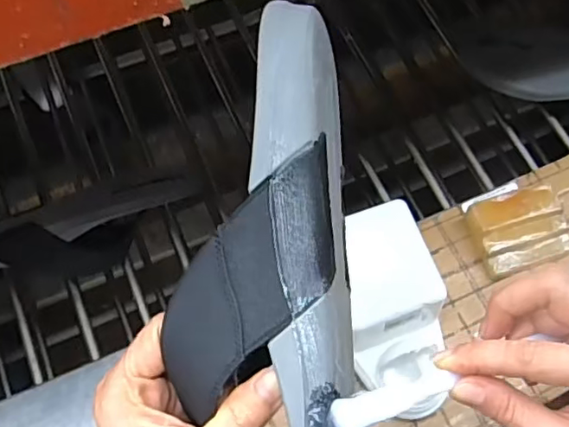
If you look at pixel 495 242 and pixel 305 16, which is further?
pixel 495 242

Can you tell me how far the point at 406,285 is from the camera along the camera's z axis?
0.517 m

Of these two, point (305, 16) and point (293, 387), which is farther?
point (305, 16)

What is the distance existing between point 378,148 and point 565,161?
53.2 cm

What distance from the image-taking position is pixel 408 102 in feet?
4.032

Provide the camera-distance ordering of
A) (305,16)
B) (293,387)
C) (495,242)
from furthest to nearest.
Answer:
(495,242) → (305,16) → (293,387)

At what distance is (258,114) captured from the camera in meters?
0.259

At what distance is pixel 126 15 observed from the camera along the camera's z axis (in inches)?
12.52

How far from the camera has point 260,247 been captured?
0.832 feet

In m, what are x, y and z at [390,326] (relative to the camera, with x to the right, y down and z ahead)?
(0.098, 0.104, 0.516)

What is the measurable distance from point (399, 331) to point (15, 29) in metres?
0.380

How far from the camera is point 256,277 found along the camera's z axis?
25.1cm

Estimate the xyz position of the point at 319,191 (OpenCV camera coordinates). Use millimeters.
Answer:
(16, -9, 259)

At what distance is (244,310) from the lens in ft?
0.813

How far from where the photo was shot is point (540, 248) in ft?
1.989

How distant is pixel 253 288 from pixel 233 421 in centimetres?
5.6

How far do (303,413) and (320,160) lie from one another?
0.112m

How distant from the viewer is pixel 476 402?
24.9cm

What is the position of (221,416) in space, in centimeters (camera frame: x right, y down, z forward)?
(-2.6, 8.6, 24.2)

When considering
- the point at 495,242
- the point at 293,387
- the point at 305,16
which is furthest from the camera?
the point at 495,242

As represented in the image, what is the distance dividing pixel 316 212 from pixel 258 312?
51mm

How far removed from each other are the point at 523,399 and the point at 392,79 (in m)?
1.051
